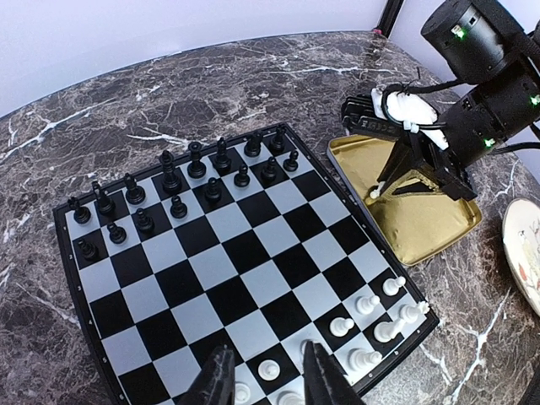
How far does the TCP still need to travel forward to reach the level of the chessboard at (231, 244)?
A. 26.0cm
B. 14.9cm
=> B
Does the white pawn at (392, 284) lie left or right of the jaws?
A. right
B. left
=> A
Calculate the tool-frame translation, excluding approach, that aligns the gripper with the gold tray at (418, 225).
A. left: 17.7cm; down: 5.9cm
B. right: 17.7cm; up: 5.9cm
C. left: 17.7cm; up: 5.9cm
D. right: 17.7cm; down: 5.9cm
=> D
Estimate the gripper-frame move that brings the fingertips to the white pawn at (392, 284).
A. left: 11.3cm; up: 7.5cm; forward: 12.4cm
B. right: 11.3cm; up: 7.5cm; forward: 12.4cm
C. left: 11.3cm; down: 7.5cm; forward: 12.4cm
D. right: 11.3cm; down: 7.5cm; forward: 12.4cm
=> D
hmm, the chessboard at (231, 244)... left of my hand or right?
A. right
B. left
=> B
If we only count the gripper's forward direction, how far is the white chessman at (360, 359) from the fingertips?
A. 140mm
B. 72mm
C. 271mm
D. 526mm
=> B
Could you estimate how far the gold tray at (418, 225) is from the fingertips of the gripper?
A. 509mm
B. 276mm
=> B
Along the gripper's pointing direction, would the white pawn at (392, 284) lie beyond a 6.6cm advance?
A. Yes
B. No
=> A
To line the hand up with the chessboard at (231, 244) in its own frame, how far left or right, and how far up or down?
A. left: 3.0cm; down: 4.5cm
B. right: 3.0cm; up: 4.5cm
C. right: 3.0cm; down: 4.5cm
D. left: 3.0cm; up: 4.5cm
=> A
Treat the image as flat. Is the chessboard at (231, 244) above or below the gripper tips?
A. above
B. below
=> A
